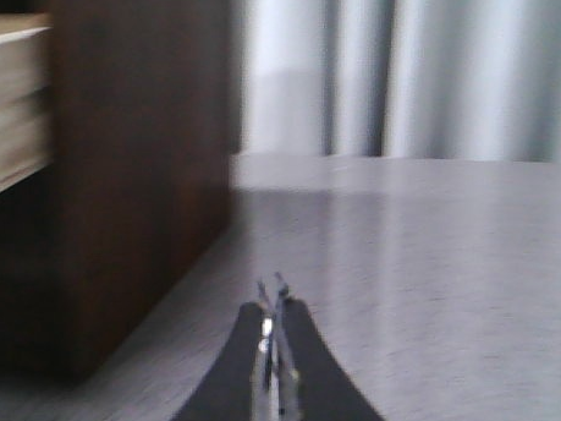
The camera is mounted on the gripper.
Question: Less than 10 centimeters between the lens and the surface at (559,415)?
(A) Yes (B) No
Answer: (B)

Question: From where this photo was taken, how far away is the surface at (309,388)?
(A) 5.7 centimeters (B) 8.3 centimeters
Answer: (B)

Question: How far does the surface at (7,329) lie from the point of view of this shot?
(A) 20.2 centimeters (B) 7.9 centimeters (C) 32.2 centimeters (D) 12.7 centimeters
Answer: (C)

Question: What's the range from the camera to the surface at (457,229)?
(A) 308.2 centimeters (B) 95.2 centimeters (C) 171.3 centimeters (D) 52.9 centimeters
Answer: (D)

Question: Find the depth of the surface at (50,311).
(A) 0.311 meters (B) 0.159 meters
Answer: (A)

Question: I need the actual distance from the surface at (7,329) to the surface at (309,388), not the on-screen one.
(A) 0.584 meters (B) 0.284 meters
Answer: (B)

